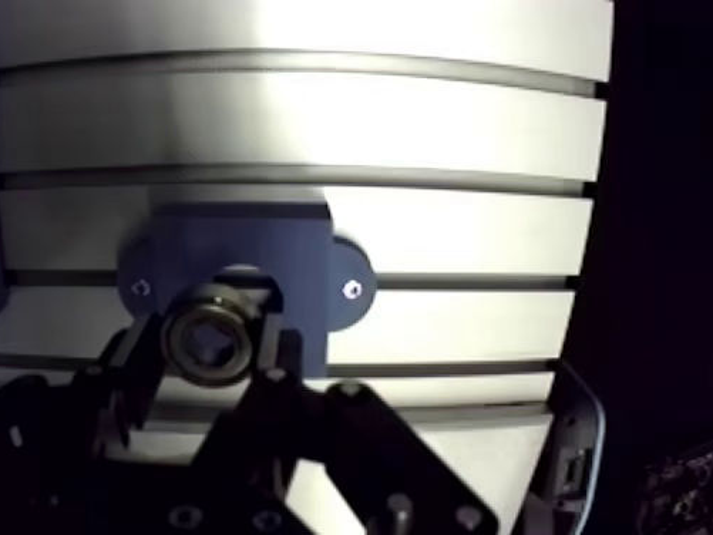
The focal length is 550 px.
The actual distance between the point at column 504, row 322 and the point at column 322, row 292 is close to 103 millimeters.
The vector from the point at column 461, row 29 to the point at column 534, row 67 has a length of 38 millimeters.
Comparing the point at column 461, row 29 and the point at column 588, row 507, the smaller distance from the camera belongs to the point at column 461, row 29.
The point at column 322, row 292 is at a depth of 229 millimeters.
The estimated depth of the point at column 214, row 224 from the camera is 212 millimeters.
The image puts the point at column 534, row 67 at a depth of 227 millimeters.
